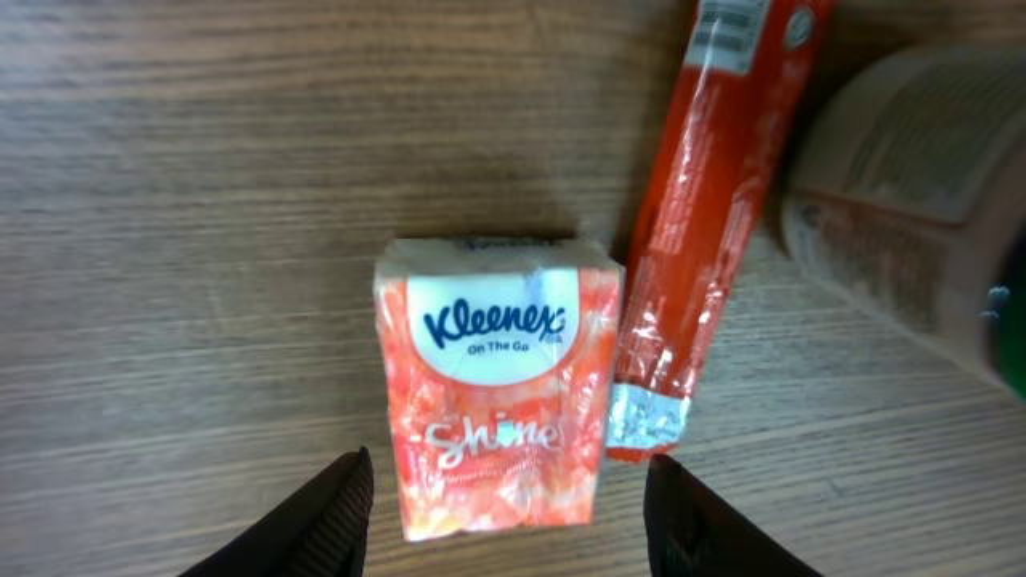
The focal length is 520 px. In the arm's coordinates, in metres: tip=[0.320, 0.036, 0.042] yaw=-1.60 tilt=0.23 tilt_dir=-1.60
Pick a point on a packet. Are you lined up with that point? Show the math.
Packet: at (497, 305)
Where the gripper would land: (486, 410)
Gap right in the picture ~ 0.002 m
Gap up in the picture ~ 0.025 m
Picture right, in the arm's axes = (cos(yaw), sin(yaw)) = (cos(-1.60), sin(-1.60)) = (-0.029, -1.000)
Picture up, in the arm's axes = (-sin(yaw), cos(yaw)) = (1.000, -0.029)
Move = gap right * picture right + gap up * picture up = 0.002 * (-0.029, -1.000) + 0.025 * (1.000, -0.029) = (0.025, -0.003) m
Goal = tip + move = (0.320, 0.036) + (0.025, -0.003) = (0.345, 0.033) m
Length of the move = sqrt(0.025**2 + (-0.003)**2) = 0.025 m
Lined up (within 0.02 m)? 0.025 >= 0.02, so no
